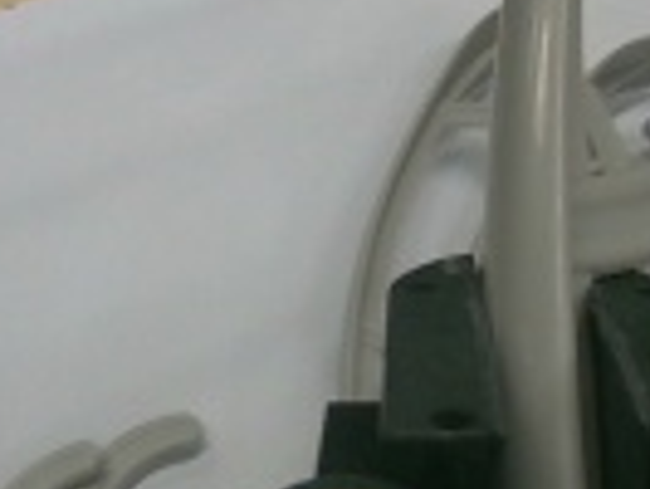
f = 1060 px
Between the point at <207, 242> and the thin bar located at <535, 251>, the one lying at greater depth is the point at <207, 242>.
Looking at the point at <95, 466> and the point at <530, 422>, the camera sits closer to the point at <530, 422>.
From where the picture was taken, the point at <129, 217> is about 13.5 inches away.
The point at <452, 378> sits 3.4 inches from the camera.
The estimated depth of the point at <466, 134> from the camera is 15.2 inches.
